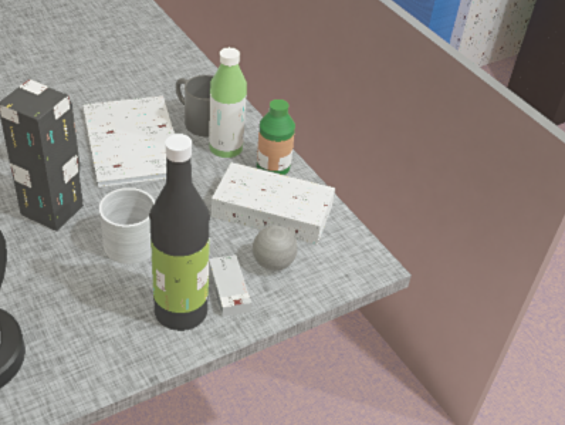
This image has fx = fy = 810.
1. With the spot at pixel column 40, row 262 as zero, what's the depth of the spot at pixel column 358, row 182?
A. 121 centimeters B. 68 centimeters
B
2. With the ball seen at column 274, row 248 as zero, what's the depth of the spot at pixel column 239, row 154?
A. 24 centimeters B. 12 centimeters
A
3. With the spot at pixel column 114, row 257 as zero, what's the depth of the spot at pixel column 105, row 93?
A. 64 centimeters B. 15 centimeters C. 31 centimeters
C
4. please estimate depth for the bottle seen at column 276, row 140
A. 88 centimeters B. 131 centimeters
B
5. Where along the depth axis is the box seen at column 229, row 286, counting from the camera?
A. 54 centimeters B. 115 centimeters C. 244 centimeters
B
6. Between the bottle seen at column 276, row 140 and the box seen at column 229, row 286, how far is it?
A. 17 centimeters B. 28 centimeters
B
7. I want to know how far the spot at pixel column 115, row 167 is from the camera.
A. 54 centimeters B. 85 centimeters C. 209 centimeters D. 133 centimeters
D
